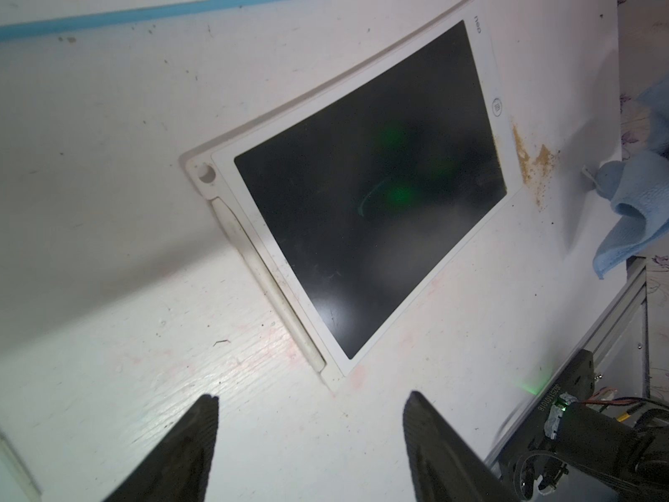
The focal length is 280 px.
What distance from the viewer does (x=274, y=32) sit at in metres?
0.15

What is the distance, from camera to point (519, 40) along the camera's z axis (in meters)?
0.26

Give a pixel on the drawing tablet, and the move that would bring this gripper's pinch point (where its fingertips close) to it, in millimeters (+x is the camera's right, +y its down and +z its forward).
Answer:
(368, 187), offset (29, -89, 96)

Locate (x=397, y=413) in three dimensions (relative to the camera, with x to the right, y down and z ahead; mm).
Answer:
(49, 122, 231)

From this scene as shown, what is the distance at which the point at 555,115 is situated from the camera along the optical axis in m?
0.31

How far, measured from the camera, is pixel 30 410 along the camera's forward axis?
111mm

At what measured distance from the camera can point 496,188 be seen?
0.27 m

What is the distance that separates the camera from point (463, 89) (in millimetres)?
230

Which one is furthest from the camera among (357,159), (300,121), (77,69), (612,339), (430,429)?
(612,339)

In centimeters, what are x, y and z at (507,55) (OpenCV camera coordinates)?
(14.9, -16.0, 25.6)

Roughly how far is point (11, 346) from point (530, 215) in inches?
15.49

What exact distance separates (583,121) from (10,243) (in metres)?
0.49

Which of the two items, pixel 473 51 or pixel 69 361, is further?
pixel 473 51

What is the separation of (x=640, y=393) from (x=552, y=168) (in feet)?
1.68

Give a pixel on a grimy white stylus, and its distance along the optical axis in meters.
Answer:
[263,277], 0.160 meters

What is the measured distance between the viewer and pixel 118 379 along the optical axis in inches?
5.00

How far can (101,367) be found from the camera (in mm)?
123

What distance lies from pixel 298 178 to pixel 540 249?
290mm

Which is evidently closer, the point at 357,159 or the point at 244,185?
the point at 244,185
